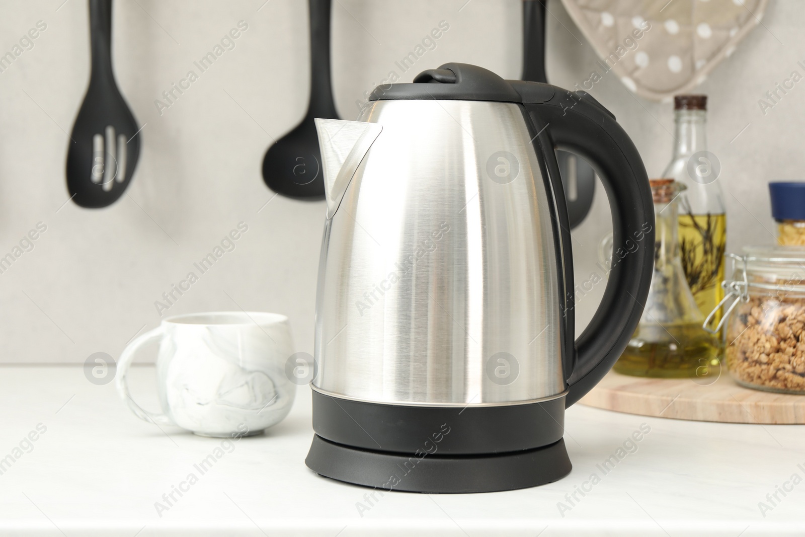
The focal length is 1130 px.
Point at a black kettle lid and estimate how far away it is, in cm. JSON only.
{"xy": [464, 87], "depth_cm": 63.6}
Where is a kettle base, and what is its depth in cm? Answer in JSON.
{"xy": [438, 468], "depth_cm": 62.4}
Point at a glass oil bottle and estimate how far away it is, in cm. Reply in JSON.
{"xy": [698, 203], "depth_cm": 96.0}
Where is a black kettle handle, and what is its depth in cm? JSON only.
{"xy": [628, 229], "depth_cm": 67.1}
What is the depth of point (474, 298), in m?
0.620
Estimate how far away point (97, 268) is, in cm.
98.9
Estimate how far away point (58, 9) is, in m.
0.969
